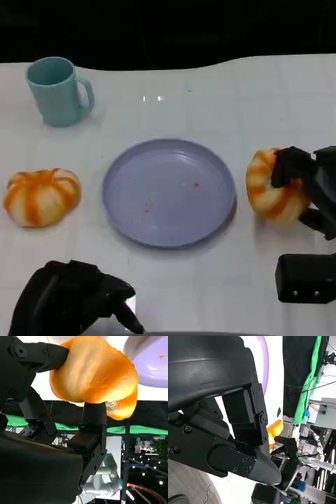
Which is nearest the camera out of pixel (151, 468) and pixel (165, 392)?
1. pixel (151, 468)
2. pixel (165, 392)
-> 2.
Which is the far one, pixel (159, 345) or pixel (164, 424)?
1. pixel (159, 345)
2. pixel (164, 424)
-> 2.
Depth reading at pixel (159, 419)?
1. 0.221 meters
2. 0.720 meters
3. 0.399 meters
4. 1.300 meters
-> 2.
